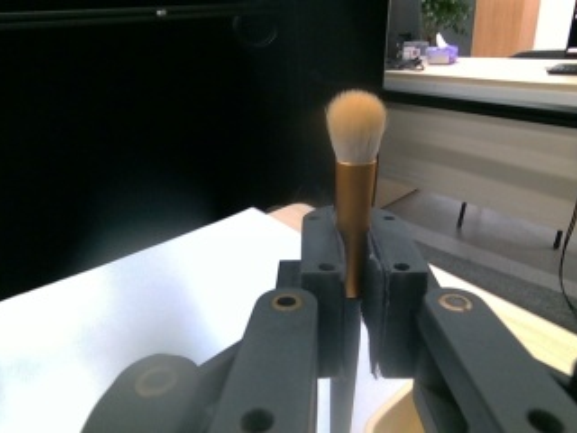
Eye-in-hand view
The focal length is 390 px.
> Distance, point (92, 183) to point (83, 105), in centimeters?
Roughly 22.6 cm in a straight line.
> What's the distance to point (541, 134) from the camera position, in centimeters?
About 123.7 cm from the camera.
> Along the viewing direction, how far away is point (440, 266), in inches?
I'd say 64.1 in.
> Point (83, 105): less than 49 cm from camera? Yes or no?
no
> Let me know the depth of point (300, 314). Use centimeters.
Somewhere near 6.6 cm.
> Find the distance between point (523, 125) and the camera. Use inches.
I'd say 50.0 in.
